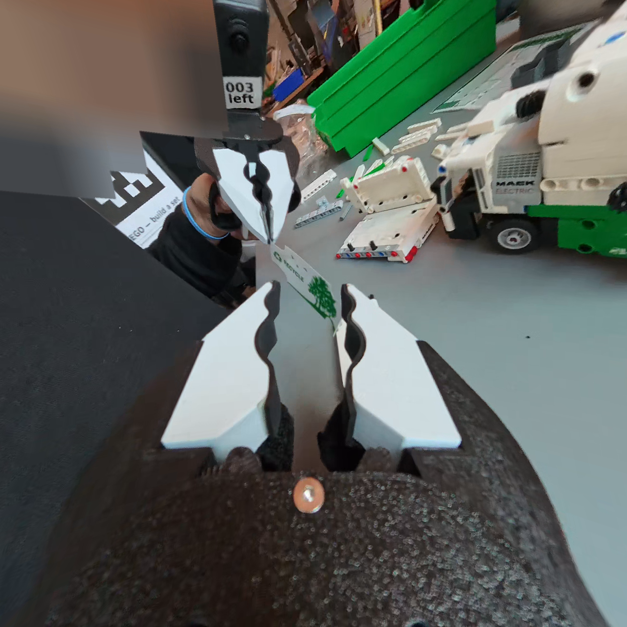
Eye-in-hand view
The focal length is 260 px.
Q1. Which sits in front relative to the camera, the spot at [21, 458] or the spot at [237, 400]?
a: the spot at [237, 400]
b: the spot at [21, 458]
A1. a: the spot at [237, 400]

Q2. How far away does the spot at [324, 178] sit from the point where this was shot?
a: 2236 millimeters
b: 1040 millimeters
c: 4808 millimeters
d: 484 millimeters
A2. d: 484 millimeters

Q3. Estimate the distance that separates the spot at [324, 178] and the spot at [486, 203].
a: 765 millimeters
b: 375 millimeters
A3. b: 375 millimeters

